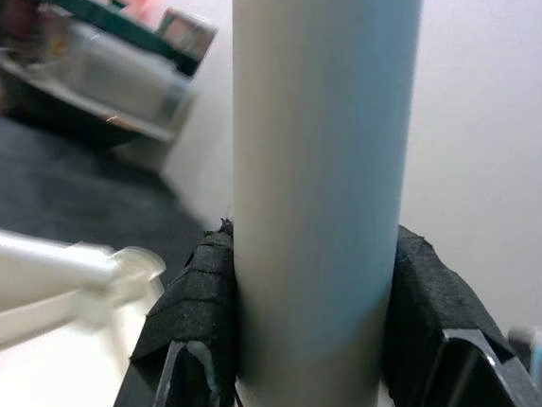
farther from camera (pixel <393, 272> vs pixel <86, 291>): Pixel <86, 291>
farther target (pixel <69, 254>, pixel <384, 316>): Pixel <69, 254>
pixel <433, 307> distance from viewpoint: 6.1 cm
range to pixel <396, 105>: 6.1 cm
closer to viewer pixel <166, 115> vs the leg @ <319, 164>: The leg @ <319, 164>
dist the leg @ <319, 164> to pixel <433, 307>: 2.9 cm
